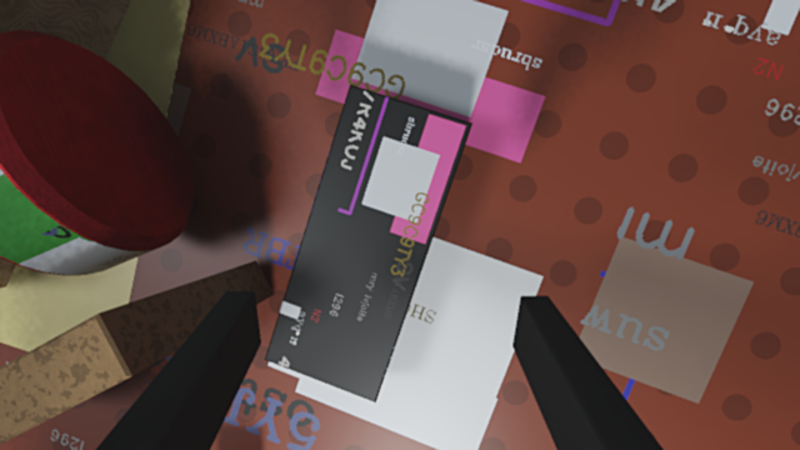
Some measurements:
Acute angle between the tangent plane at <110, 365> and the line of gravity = 90°
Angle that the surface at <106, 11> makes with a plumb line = 0°
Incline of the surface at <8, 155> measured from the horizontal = 46°
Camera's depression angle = 83°
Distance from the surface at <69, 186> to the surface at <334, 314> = 9.8 cm
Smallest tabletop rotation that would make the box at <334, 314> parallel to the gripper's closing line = 73°
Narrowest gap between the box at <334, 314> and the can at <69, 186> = 5.0 cm
